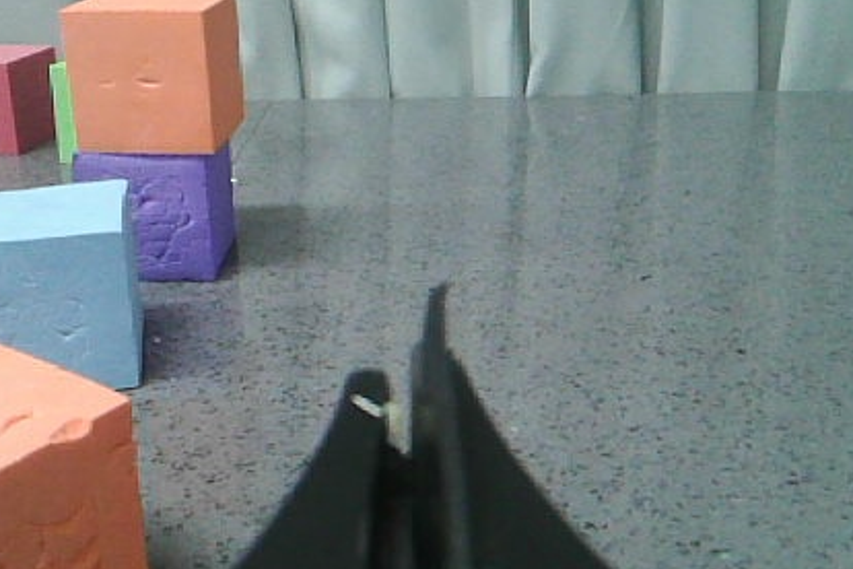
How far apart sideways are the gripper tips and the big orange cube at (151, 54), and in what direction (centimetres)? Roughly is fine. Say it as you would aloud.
ten centimetres to the left
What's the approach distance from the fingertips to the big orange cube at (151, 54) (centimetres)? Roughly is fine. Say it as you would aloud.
thirty-one centimetres
